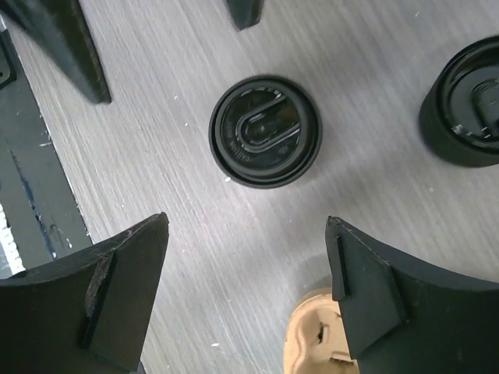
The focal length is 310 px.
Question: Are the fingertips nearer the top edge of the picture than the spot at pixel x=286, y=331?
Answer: Yes.

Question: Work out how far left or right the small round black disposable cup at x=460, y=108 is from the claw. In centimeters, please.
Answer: Right 16.8cm.

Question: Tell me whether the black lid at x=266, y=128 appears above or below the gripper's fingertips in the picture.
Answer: Above.

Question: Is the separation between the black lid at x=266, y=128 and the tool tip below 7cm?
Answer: No.

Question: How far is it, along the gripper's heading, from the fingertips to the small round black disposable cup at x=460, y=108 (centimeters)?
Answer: Approximately 11.9cm.

